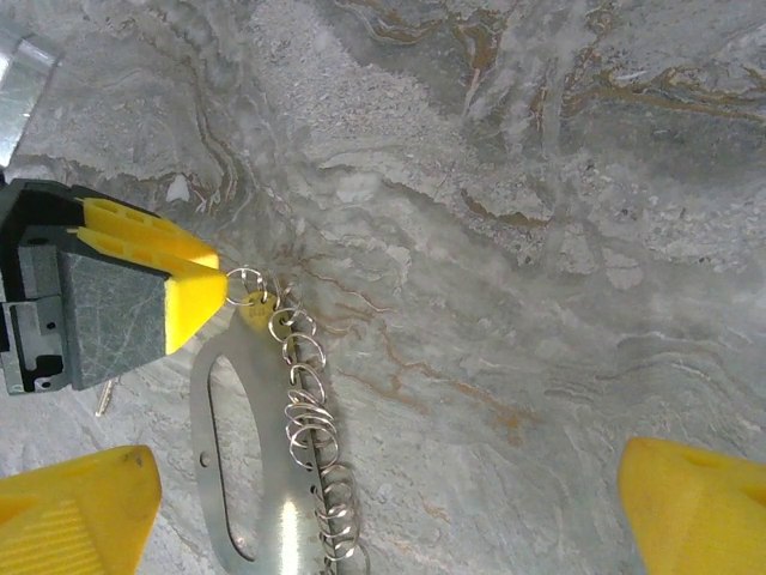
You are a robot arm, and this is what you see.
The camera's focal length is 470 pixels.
L/R offset from the fingertips to the plate near (x=257, y=479): 64mm left.
the plate near (x=257, y=479) approach depth from the fingertips: 100mm.
Vertical fingertip aim correction toward the plate near (x=257, y=479) (wrist cam): Down.
